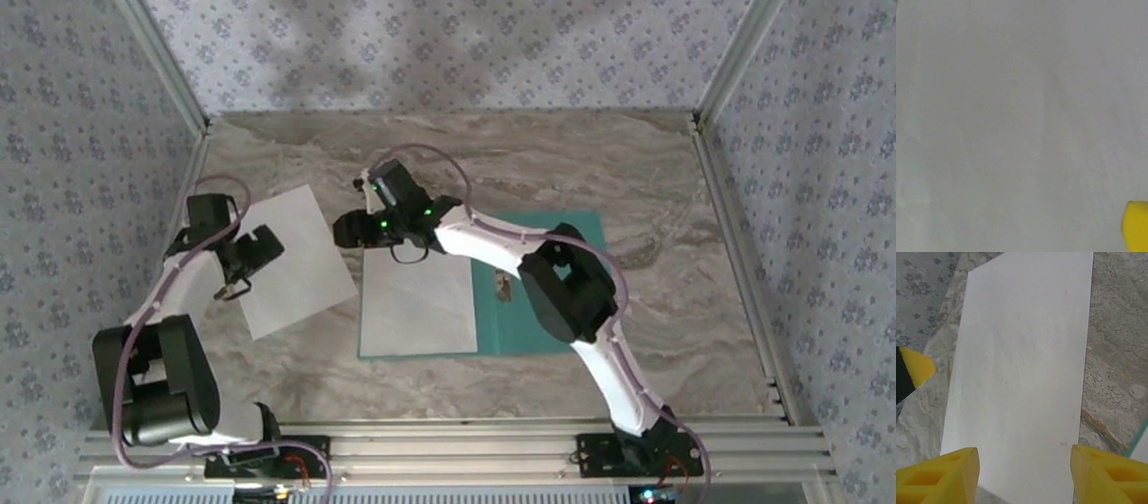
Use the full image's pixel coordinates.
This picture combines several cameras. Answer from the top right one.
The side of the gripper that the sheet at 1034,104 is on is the right.
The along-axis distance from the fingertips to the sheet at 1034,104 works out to 3.2 inches.
